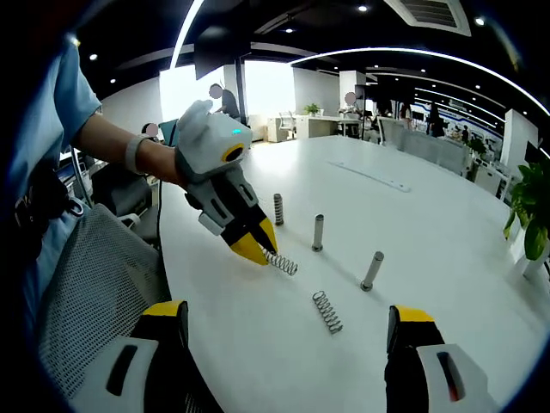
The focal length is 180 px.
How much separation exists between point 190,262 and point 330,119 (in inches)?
139.04

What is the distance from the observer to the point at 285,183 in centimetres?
47.5

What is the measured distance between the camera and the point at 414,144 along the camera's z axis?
2.679ft

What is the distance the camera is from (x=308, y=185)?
1.510 feet

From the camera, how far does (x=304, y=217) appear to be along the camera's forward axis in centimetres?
34.3

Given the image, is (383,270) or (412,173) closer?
(383,270)

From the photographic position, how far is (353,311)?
0.180 meters

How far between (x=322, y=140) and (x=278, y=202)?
835 mm

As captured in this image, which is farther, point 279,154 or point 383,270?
point 279,154

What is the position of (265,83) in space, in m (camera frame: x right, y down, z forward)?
(-0.435, -3.380, 3.619)

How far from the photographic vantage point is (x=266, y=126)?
4274 millimetres

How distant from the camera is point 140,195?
1.138 metres

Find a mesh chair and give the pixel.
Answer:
(94, 285)

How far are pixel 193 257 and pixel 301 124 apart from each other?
12.461ft

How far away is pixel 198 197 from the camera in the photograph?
18.2cm

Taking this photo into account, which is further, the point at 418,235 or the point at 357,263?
the point at 418,235

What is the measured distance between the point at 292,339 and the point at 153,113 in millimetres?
4547

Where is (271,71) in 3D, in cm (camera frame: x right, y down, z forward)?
(-26.8, -371.7, 351.6)
